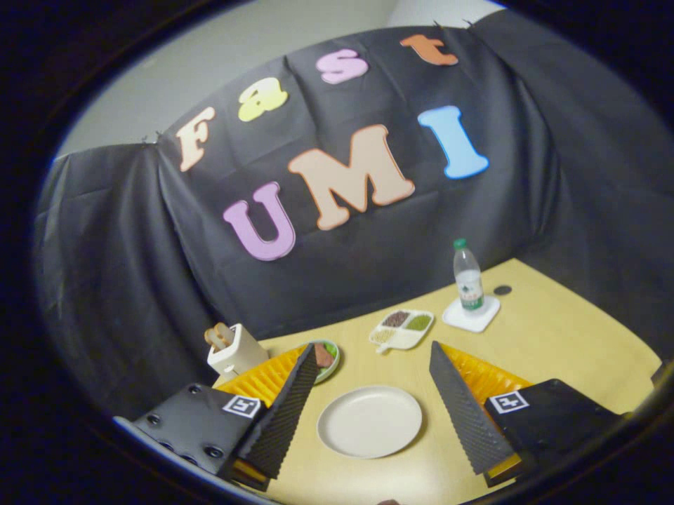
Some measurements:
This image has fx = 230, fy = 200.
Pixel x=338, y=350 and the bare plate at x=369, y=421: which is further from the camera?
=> pixel x=338, y=350
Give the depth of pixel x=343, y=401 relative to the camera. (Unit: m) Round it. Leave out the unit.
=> 0.38
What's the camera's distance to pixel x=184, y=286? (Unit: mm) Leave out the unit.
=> 958
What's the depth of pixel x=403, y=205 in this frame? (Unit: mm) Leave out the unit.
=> 749
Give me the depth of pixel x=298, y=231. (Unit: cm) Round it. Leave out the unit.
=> 85
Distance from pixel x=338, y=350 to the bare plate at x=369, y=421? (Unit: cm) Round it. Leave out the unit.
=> 32
